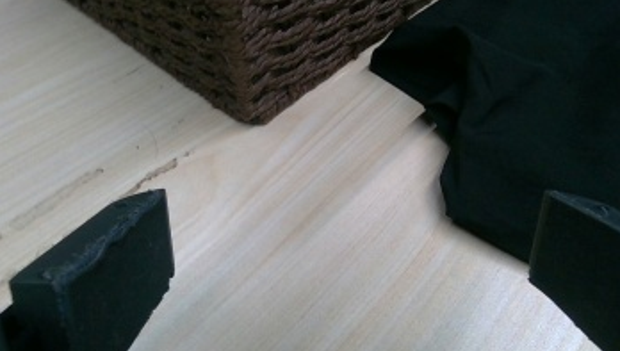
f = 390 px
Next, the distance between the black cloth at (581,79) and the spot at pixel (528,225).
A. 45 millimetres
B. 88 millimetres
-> B
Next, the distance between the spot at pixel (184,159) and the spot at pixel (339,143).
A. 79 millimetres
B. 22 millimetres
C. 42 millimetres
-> A
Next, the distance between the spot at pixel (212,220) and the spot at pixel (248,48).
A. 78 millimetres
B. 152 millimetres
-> A
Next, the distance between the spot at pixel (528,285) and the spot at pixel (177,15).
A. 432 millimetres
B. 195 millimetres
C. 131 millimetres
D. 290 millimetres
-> B
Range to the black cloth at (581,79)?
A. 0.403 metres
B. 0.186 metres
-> B
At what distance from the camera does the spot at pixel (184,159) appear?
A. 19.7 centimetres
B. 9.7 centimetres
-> A
